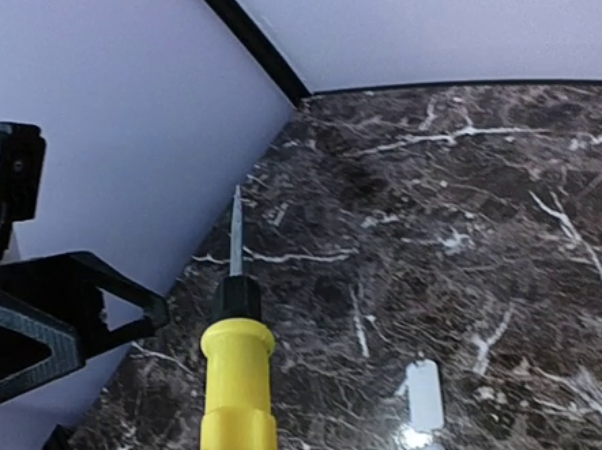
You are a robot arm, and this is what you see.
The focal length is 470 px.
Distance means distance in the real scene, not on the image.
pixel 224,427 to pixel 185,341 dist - 20 in
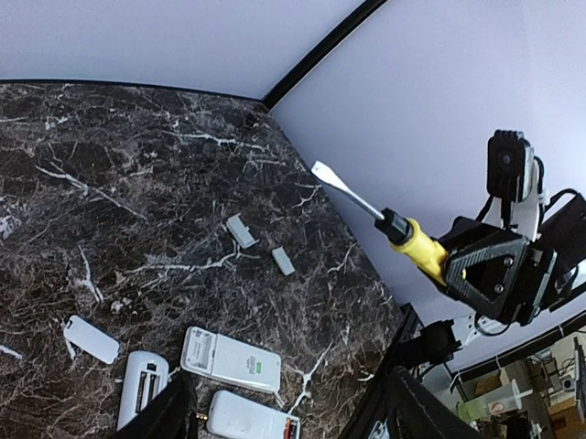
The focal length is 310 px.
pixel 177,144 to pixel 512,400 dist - 39 in
